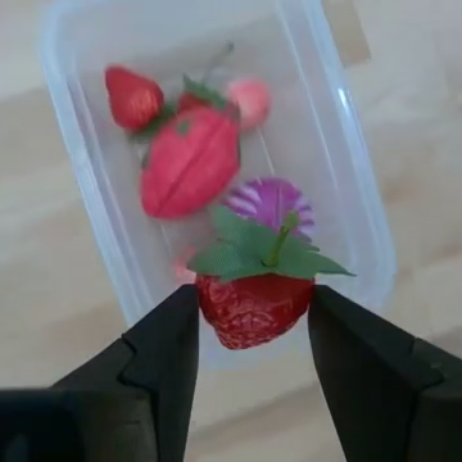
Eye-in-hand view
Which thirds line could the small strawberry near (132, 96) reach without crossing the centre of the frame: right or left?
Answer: left
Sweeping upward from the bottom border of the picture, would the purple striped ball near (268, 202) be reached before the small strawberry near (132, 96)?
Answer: yes
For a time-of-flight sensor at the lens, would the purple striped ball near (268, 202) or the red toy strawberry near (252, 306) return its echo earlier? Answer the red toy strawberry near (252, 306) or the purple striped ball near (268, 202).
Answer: the red toy strawberry
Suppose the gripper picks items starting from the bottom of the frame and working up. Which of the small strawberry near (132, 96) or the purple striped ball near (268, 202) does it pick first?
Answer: the purple striped ball
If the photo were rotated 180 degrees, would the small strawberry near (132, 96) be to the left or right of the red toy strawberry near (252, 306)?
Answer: right
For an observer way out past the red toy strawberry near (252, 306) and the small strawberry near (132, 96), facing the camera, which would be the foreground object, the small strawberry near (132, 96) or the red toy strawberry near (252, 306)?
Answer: the small strawberry
